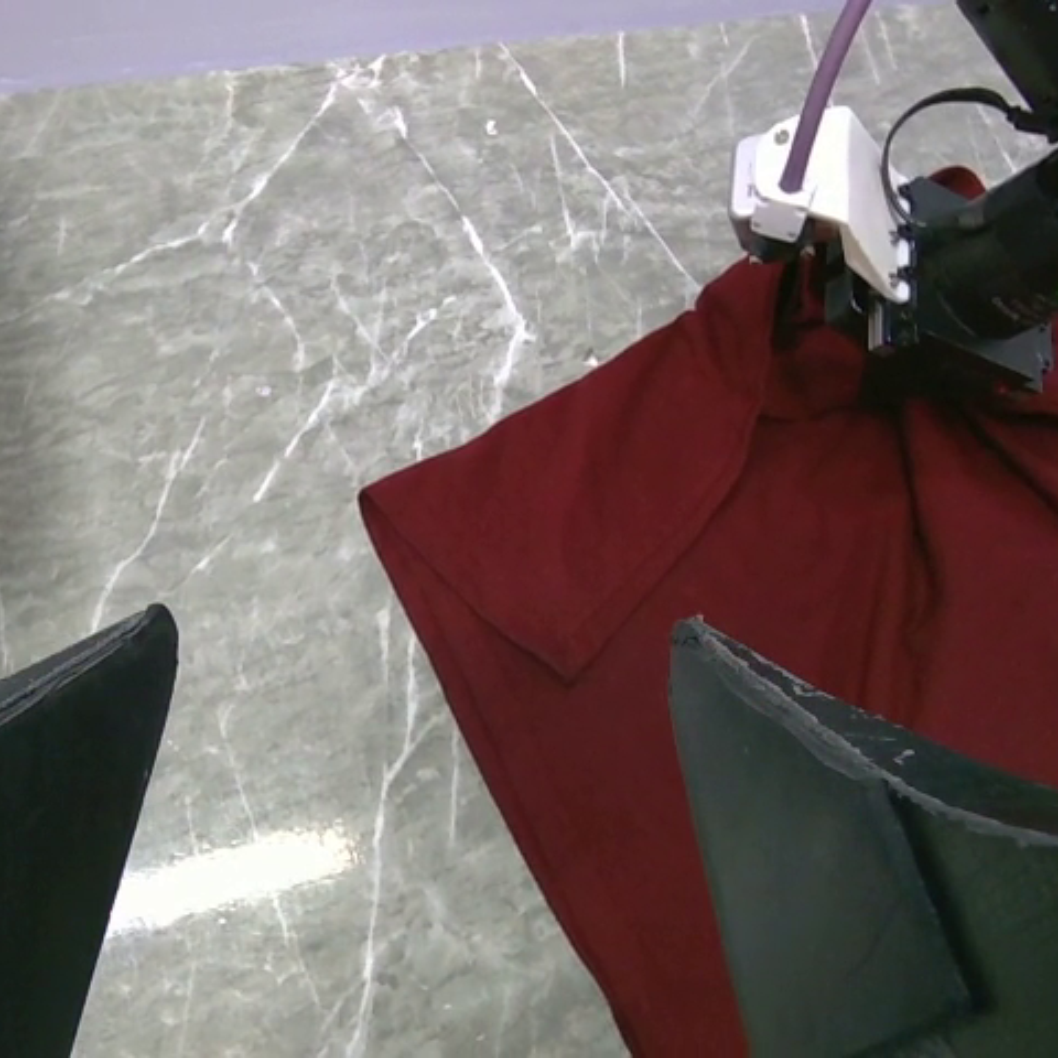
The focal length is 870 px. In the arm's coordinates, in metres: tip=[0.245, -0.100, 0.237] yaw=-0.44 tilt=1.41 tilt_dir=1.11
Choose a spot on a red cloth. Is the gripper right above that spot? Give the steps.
Red cloth: pixel (944, 563)
Where the gripper would land: (393, 860)
Error right in the image ≈ 0.248 m
Error up in the image ≈ 0.130 m
Image right, in the arm's axes = (cos(yaw), sin(yaw)) = (cos(-0.44), sin(-0.44)) = (0.905, -0.426)
Image up, in the arm's axes = (-sin(yaw), cos(yaw)) = (0.426, 0.905)
Move = error right × image right + error up × image up = 0.248 × (0.905, -0.426) + 0.130 × (0.426, 0.905) = (0.280, 0.012) m
New position = tip + move = (0.245, -0.100) + (0.280, 0.012) = (0.525, -0.088) m
Distance to move = √(0.280² + 0.012²) = 0.280 m
Lined up (within 0.02 m)? 0.280 ≥ 0.02, so no
